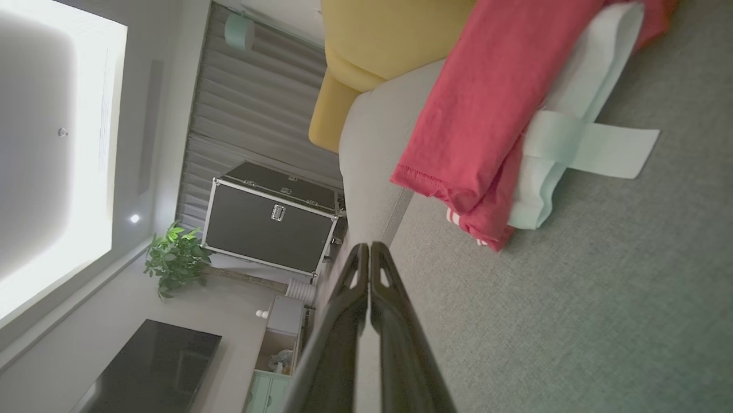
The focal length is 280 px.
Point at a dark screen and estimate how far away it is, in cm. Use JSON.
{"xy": [154, 367], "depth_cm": 224.1}
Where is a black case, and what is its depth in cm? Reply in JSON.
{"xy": [269, 218], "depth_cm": 269.1}
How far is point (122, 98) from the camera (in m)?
2.563
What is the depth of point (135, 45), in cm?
247.4
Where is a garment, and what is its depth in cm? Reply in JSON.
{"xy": [492, 109], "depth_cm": 17.4}
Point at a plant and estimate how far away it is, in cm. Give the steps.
Position in the image: (174, 258)
Edges: (163, 236), (189, 285)
Apparent size = sqrt((189 - 163)**2 + (285 - 236)**2) = 55 px
Physical size ~ 61.5 cm
Distance from the camera = focal length * physical size / apparent size = 280 * 61.5 / 55 = 313.1 cm
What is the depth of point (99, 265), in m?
2.910
